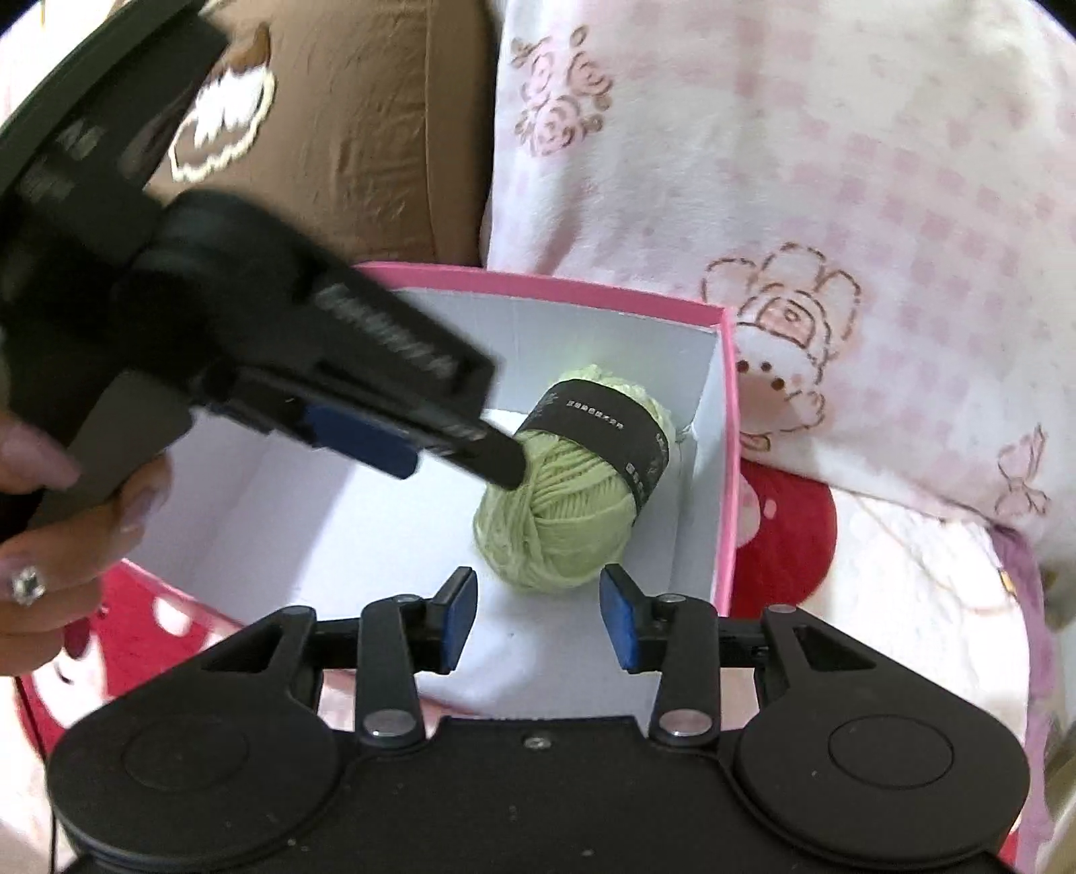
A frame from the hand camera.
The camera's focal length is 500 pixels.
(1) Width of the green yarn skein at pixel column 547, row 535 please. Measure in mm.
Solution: In reality, the green yarn skein at pixel column 547, row 535 is 70 millimetres wide.
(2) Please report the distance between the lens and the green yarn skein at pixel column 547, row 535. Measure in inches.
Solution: From the viewpoint of this photo, the green yarn skein at pixel column 547, row 535 is 8 inches away.
